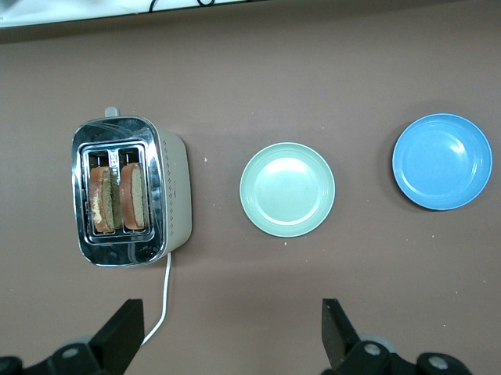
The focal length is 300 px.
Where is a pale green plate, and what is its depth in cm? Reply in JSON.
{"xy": [287, 187], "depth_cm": 64.9}
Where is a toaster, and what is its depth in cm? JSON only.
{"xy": [115, 141], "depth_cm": 49.1}
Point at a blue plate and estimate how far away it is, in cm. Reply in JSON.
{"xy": [442, 154], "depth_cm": 62.5}
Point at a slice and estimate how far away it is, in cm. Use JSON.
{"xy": [131, 175], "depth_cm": 45.9}
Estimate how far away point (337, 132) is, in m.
0.649
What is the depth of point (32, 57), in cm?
69.1
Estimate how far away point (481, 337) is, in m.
0.635
